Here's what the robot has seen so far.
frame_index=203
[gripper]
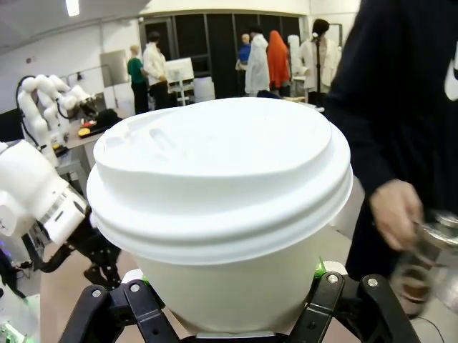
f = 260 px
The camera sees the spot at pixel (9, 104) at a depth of 4.36m.
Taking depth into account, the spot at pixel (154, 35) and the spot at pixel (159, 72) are 0.67m apart.
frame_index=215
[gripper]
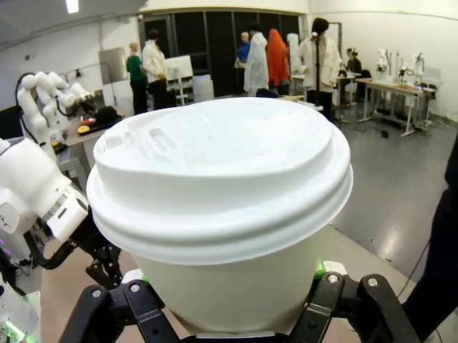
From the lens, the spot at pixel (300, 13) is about 6.47m away.
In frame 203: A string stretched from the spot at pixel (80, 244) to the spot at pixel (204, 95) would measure 4.15m.
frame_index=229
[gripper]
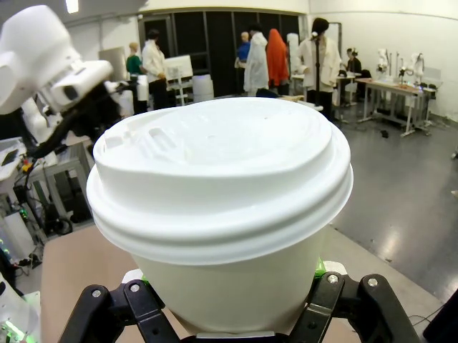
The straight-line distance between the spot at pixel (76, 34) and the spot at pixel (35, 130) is 4.70m.
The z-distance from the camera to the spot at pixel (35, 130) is 1.51m.
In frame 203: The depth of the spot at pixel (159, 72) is 3.82m.
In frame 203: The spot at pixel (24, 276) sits 1.59m from the camera.
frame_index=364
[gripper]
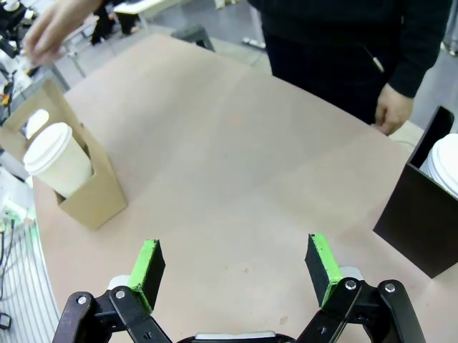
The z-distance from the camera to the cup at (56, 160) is 0.31m.
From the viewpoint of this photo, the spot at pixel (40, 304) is 0.50m away.
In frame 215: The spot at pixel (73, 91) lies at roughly 1.77m from the camera.
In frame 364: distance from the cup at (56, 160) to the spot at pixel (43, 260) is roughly 0.46m
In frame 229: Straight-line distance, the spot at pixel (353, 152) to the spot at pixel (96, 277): 3.40m.
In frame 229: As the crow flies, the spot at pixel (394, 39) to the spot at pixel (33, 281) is 7.39m.
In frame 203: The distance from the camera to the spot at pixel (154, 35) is 3.69m.
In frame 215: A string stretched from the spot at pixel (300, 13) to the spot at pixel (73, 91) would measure 7.12m.
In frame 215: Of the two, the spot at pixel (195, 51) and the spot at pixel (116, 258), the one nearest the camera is the spot at pixel (116, 258).
